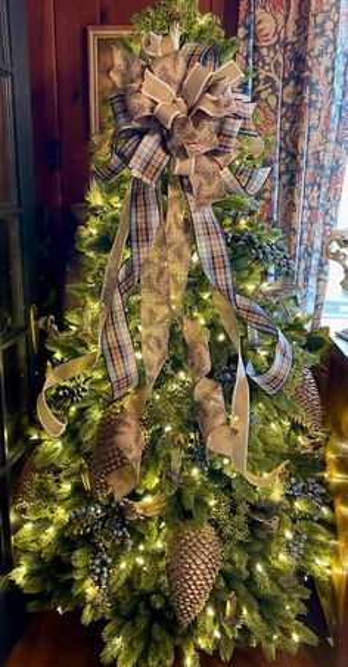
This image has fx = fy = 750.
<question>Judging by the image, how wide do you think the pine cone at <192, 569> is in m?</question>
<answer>0.12</answer>
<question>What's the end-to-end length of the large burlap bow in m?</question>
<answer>0.99</answer>
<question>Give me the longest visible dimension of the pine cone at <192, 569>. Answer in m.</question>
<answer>0.23</answer>
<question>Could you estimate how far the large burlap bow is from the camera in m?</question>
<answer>1.71</answer>
